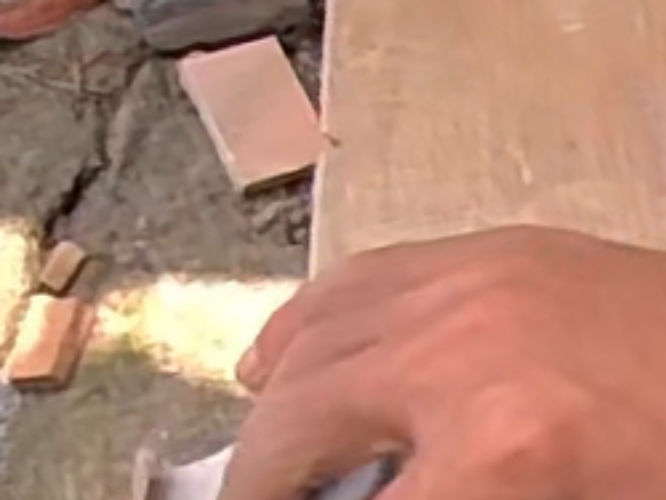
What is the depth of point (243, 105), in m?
1.137
